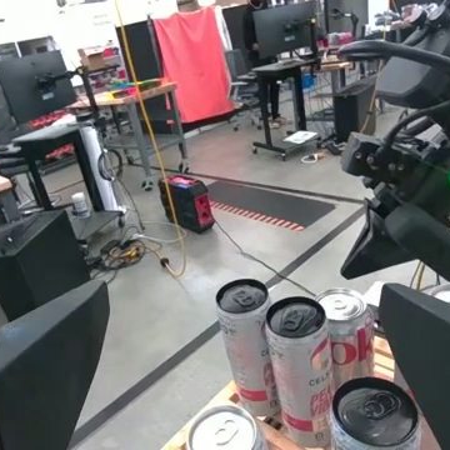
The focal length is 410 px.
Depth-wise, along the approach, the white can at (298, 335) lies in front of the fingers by 199 mm.
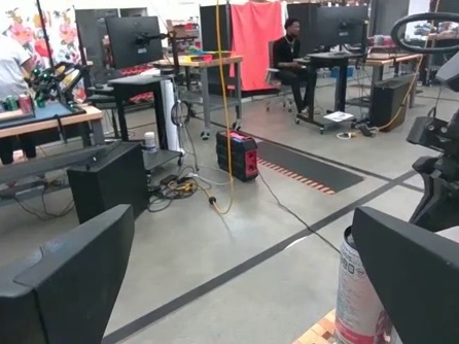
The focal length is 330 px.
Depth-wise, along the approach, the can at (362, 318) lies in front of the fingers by 177 mm.
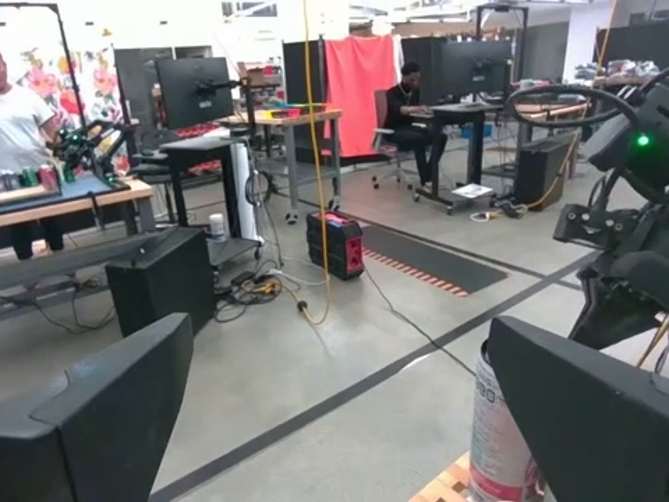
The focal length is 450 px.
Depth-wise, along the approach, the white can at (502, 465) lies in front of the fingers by 179 mm.
